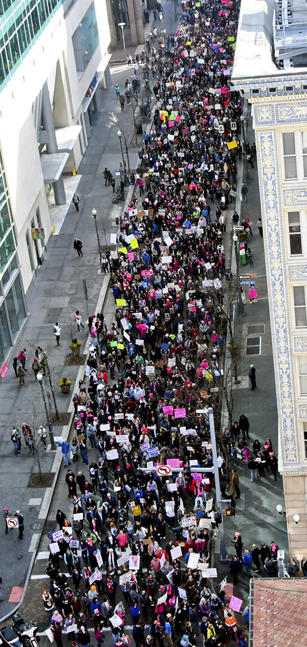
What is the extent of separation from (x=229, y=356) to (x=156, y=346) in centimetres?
378

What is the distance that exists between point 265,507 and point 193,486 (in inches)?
117

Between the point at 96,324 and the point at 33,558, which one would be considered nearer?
the point at 33,558

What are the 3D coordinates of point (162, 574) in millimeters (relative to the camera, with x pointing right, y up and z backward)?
(328, -9159, -41961)

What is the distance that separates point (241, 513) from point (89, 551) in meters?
6.45

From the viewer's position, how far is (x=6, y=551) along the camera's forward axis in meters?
45.9

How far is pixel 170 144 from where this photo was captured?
7901 cm

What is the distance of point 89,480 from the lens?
162ft

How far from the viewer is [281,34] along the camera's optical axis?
38.3 m

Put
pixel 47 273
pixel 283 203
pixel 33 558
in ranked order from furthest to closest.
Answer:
1. pixel 47 273
2. pixel 33 558
3. pixel 283 203

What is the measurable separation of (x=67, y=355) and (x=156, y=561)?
62.9 ft

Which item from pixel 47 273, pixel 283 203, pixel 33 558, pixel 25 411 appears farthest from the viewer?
pixel 47 273

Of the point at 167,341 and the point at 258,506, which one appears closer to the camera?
the point at 258,506

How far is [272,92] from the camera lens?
114ft

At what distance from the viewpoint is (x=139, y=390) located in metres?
51.2

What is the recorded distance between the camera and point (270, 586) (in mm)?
33574

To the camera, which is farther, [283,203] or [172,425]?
[172,425]

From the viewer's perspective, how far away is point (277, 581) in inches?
1334

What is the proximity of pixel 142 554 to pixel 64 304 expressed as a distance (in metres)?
24.8

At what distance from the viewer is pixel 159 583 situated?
4197 cm

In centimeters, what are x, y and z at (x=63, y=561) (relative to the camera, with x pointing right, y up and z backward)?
(-348, -920, -4448)

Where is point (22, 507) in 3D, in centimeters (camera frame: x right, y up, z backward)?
(-553, -778, -4848)

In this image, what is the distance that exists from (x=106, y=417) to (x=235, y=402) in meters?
6.51
